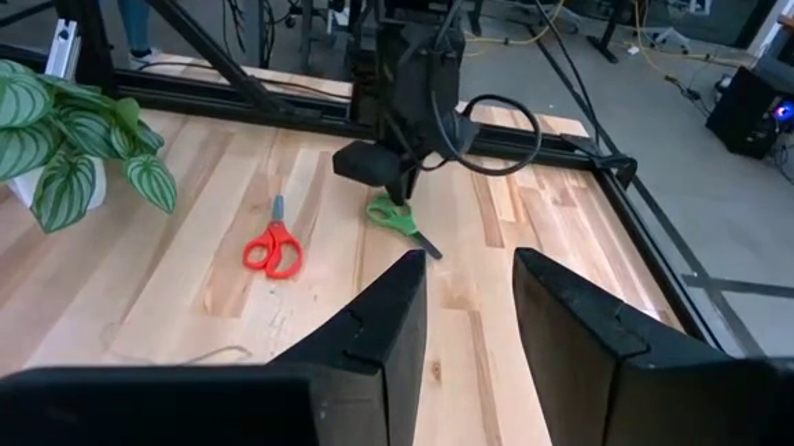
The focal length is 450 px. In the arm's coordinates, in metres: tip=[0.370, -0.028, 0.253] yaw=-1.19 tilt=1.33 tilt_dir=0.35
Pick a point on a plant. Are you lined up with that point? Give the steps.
Plant: at (65, 124)
Going straight down, the gripper lands: below the image
Offset right in the image ~ -0.309 m
Offset up in the image ~ 0.262 m
Image right, in the arm's axes = (cos(yaw), sin(yaw)) = (cos(-1.19), sin(-1.19)) = (0.372, -0.928)
Image up, in the arm's axes = (-sin(yaw), cos(yaw)) = (0.928, 0.372)
Move = offset right * image right + offset up * image up = -0.309 * (0.372, -0.928) + 0.262 * (0.928, 0.372) = (0.128, 0.384) m
Target = tip + move = (0.370, -0.028) + (0.128, 0.384) = (0.498, 0.356) m
Distance to move = sqrt(0.128**2 + 0.384**2) = 0.405 m
Lined up (within 0.02 m)? 0.405 >= 0.02, so no
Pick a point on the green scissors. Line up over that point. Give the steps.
Green scissors: at (389, 214)
Going straight down, the gripper lands: below the image
Offset right in the image ~ -0.030 m
Offset up in the image ~ 0.343 m
Image right, in the arm's axes = (cos(yaw), sin(yaw)) = (cos(-1.19), sin(-1.19)) = (0.372, -0.928)
Image up, in the arm's axes = (-sin(yaw), cos(yaw)) = (0.928, 0.372)
Move = offset right * image right + offset up * image up = -0.030 * (0.372, -0.928) + 0.343 * (0.928, 0.372) = (0.307, 0.155) m
Target = tip + move = (0.370, -0.028) + (0.307, 0.155) = (0.677, 0.127) m
Distance to move = sqrt(0.307**2 + 0.155**2) = 0.344 m
Lined up before moving (within 0.02 m)? 0.344 >= 0.02, so no
